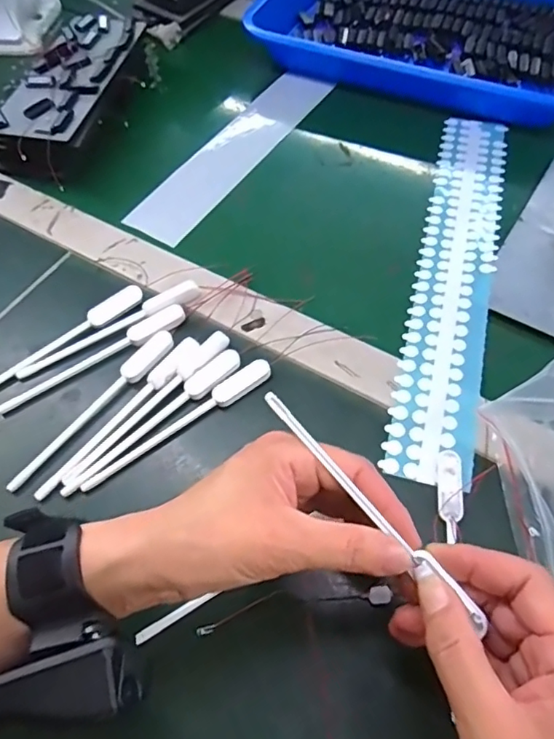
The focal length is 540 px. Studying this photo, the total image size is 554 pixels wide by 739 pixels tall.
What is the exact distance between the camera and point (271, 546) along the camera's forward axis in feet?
0.792

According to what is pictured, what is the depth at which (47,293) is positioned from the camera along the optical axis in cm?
45.3

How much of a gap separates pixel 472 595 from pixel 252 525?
107 mm

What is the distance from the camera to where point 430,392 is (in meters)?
0.376

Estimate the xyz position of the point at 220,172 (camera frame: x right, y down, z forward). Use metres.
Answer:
(-0.052, -0.186, 0.509)

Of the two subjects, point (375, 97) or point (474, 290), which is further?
point (375, 97)

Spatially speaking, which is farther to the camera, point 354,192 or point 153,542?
point 354,192

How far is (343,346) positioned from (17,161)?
37.0 centimetres

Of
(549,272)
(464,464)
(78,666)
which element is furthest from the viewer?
(549,272)

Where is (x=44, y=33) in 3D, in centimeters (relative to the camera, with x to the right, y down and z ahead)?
(-27.8, -40.3, 65.3)

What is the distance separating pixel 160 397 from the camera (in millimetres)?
382

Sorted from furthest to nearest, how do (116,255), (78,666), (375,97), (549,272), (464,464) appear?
(375,97) > (116,255) > (549,272) > (464,464) > (78,666)

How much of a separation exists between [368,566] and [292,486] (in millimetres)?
50

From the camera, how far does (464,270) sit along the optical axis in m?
0.431

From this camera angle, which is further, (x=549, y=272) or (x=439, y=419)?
(x=549, y=272)

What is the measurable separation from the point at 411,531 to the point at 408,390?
0.449ft

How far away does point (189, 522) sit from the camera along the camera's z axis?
0.813 ft

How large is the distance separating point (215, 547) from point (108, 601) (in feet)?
0.191

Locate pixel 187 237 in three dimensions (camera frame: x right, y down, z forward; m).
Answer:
(-0.077, -0.115, 0.473)

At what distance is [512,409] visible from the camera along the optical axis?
0.346 m

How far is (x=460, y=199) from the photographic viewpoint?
1.555ft

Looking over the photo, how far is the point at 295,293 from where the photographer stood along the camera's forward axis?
0.429 metres

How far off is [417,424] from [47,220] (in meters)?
0.366
